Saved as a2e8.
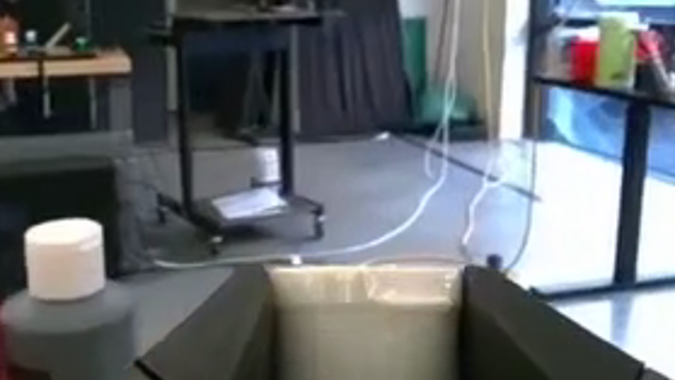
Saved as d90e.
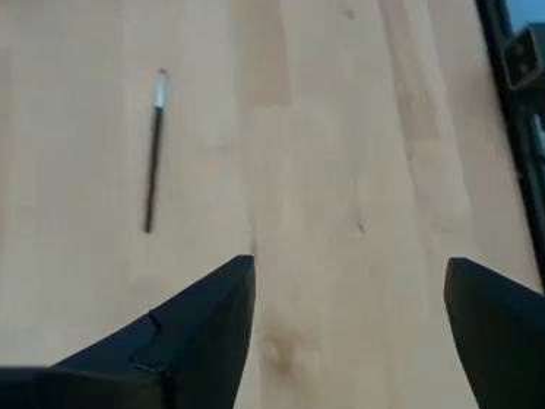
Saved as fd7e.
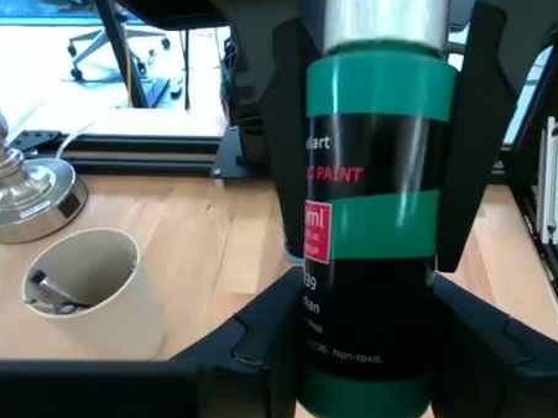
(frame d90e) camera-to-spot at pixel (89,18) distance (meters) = 0.42
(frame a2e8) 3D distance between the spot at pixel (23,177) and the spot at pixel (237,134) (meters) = 1.76
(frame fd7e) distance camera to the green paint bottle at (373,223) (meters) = 0.07
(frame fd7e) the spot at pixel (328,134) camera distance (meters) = 0.08
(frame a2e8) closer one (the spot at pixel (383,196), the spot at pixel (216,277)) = spot at pixel (216,277)
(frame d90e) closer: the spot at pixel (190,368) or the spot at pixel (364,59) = spot at pixel (190,368)
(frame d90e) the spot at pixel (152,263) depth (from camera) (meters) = 0.38
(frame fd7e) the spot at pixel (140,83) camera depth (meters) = 2.23
